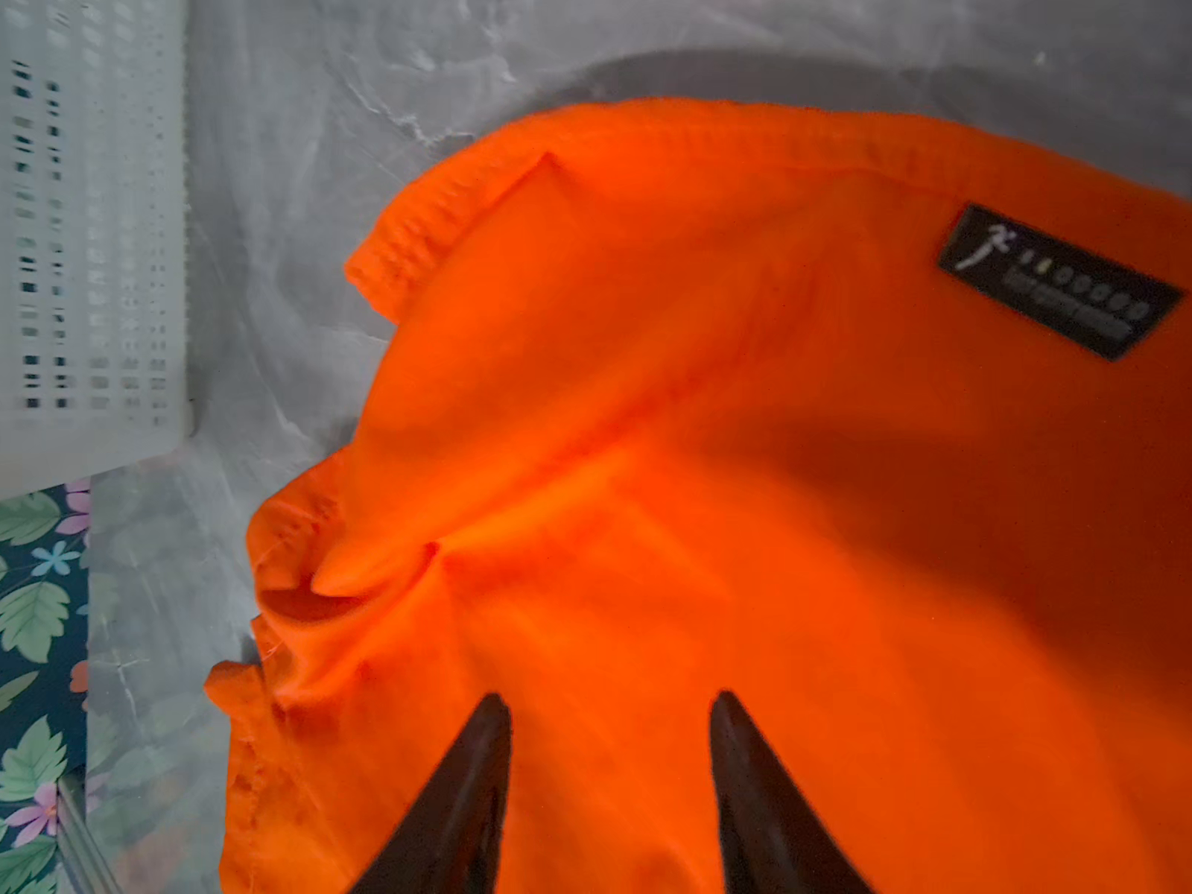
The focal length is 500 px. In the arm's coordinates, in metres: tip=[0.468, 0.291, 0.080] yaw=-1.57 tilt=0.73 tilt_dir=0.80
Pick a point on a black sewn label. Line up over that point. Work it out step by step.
Black sewn label: pixel (1059, 283)
Where the gripper would land: (701, 625)
Gap right in the image ≈ 0.077 m
Gap up in the image ≈ 0.078 m
Image right, in the arm's axes = (cos(yaw), sin(yaw)) = (cos(-1.57), sin(-1.57)) = (0.001, -1.000)
Image up, in the arm's axes = (-sin(yaw), cos(yaw)) = (1.000, 0.001)
Move = gap right · image right + gap up · image up = 0.077 · (0.001, -1.000) + 0.078 · (1.000, 0.001) = (0.078, -0.077) m
Goal = tip + move = (0.468, 0.291) + (0.078, -0.077) = (0.546, 0.214) m
Distance to move = √(0.078² + (-0.077)²) = 0.110 m
Lined up before the move (within 0.02 m)? 0.110 ≥ 0.02, so no
